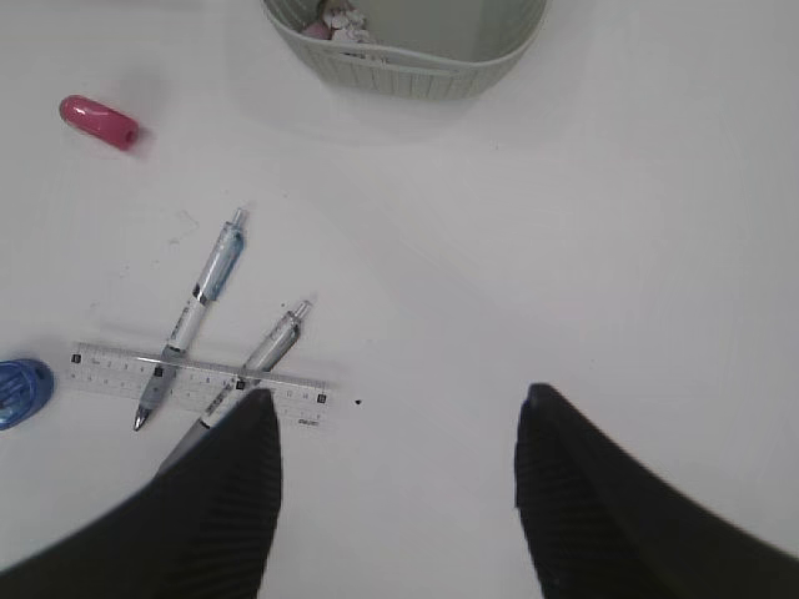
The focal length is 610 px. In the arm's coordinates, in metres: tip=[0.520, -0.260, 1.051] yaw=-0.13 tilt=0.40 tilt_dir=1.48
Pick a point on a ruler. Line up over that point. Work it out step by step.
Ruler: at (109, 371)
Spot straight below the gripper: (394, 304)
Gap right in the image ≈ -0.172 m
Gap up in the image ≈ -0.039 m
Image right, in the arm's axes = (cos(yaw), sin(yaw)) = (cos(-0.13), sin(-0.13)) = (0.992, -0.130)
Image up, in the arm's axes = (-sin(yaw), cos(yaw)) = (0.130, 0.992)
Move = gap right * image right + gap up * image up = -0.172 * (0.992, -0.130) + (-0.039) * (0.130, 0.992) = (-0.176, -0.016) m
New position = tip + move = (0.520, -0.260) + (-0.176, -0.016) = (0.344, -0.276) m
Distance to move = sqrt((-0.176)^2 + (-0.016)^2) = 0.177 m
Already lined up (within 0.02 m)? 0.177 >= 0.02, so no
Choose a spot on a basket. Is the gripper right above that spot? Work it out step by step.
Basket: at (420, 63)
Spot straight below the gripper: (394, 304)
Gap right in the image ≈ 0.013 m
Gap up in the image ≈ 0.129 m
Image right, in the arm's axes = (cos(yaw), sin(yaw)) = (cos(-0.13), sin(-0.13)) = (0.992, -0.130)
Image up, in the arm's axes = (-sin(yaw), cos(yaw)) = (0.130, 0.992)
Move = gap right * image right + gap up * image up = 0.013 * (0.992, -0.130) + 0.129 * (0.130, 0.992) = (0.030, 0.126) m
New position = tip + move = (0.520, -0.260) + (0.030, 0.126) = (0.550, -0.134) m
Distance to move = sqrt(0.030^2 + 0.126^2) = 0.130 m
Lined up (within 0.02 m)? 0.130 >= 0.02, so no
